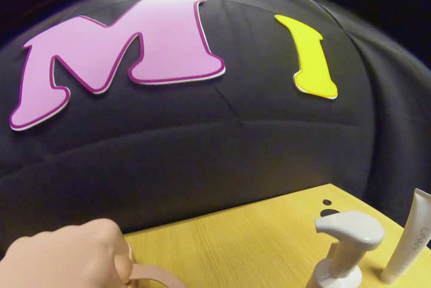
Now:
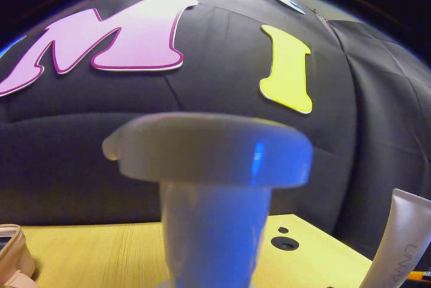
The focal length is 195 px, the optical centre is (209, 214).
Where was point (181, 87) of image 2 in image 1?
[230, 94]
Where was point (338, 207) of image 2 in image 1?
[367, 172]
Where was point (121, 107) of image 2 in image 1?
[180, 120]
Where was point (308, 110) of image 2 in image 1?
[334, 95]
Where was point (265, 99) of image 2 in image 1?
[300, 92]
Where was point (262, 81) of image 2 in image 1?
[295, 76]
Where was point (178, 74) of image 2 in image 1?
[224, 80]
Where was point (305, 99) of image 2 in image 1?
[331, 85]
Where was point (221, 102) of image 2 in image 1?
[267, 102]
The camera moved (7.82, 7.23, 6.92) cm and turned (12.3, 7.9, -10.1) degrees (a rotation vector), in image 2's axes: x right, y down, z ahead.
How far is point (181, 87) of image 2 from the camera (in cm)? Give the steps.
Same point in image 1: (230, 94)
Lens distortion: too large to triangulate
Estimated depth ≈ 25.7 cm
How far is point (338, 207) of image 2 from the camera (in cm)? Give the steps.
Same point in image 1: (367, 172)
Lens distortion: too large to triangulate
Estimated depth ≈ 56.7 cm
